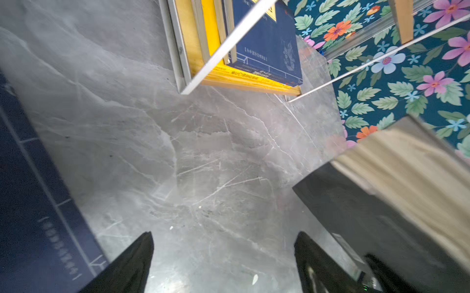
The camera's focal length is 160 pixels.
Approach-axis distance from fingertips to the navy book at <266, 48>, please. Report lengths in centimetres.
21.6 centimetres
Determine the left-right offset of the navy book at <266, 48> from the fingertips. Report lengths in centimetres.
right 6.5 centimetres
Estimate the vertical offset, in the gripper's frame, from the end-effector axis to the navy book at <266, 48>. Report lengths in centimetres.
up 10.3 centimetres
